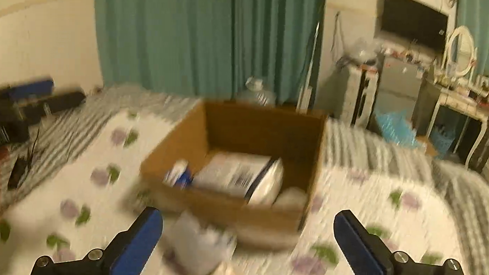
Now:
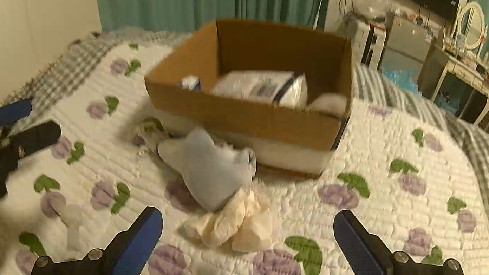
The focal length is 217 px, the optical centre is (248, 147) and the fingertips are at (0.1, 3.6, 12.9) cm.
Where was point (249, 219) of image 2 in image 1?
out of view
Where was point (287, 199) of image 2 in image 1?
[263, 269]
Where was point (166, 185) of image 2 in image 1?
[163, 254]
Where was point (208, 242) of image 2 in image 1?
out of view
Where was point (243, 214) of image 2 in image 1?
out of view
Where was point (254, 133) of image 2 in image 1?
[232, 221]
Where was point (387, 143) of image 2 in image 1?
[362, 209]
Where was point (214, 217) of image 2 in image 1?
out of view
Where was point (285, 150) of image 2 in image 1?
[260, 231]
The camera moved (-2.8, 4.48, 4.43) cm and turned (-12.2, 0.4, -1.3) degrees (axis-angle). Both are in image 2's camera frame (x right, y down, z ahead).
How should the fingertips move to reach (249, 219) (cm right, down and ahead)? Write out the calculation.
Same point in image 1: out of view, so can't triangulate
Estimated depth ≈ 16.8 cm
Right of the camera ≈ 0.1 cm
Down from the camera ≈ 5.8 cm
From the fingertips = (right, down, depth) − fingertips = (0.1, 5.8, 16.8) − (0.1, 3.6, 12.9) = (0.0, 2.2, 3.9) cm
Between the fingers? no
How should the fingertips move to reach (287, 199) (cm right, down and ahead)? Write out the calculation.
Same point in image 1: (263, 269)
Lens distortion: significant, but it mostly cancels in the depth
Without the rotation = (263, 269) rotated by (12.2, -0.4, 1.3) degrees = (258, 214)
Parallax in x = 258 − 287 = -29 px
Pixels from centre = 258 − 248 = 10 px
Depth = (focal length × move right − pixels from centre × move ahead) ÷ parallax = (217 × (-2.8) − 10 × 4.43) ÷ (-29) = (-607.6 − 44.3) ÷ (-29) = -651.9 ÷ (-29) = 22.5 cm
Right of the camera ≈ 4.2 cm
Down from the camera ≈ 5.5 cm
From the fingertips = (right, down, depth) − fingertips = (4.2, 5.5, 22.5) − (0.1, 3.6, 12.9) = (4.1, 1.9, 9.6) cm
Between the fingers? no
